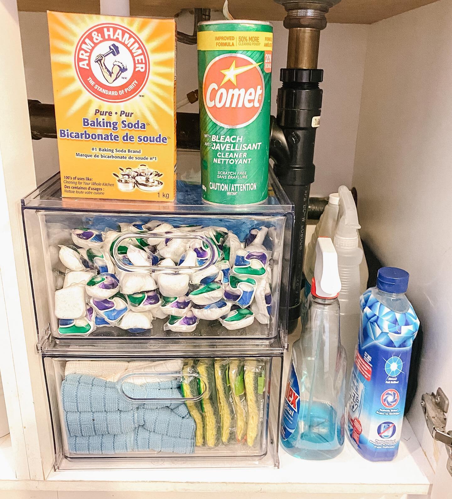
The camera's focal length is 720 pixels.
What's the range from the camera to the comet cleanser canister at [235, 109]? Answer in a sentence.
The distance from the camera to the comet cleanser canister at [235, 109] is 29.3 inches.
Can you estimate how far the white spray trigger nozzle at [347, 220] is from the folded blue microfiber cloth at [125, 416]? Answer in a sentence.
The segment joining the folded blue microfiber cloth at [125, 416] and the white spray trigger nozzle at [347, 220] has a length of 14.3 inches.
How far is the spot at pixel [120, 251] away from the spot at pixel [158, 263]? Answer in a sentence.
The direct distance between the spot at pixel [120, 251] and the spot at pixel [158, 263] works out to 1.7 inches.
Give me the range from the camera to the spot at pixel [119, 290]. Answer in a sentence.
The spot at pixel [119, 290] lies at roughly 31.8 inches from the camera.
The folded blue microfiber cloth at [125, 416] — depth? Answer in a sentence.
The folded blue microfiber cloth at [125, 416] is at a depth of 32.8 inches.
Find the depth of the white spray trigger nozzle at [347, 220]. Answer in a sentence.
The distance from the camera to the white spray trigger nozzle at [347, 220] is 36.0 inches.
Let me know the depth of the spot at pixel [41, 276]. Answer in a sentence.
From where the picture was taken, the spot at pixel [41, 276] is about 31.5 inches away.
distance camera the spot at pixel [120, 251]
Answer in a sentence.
Relative to the camera, the spot at pixel [120, 251] sits at a depth of 31.4 inches.
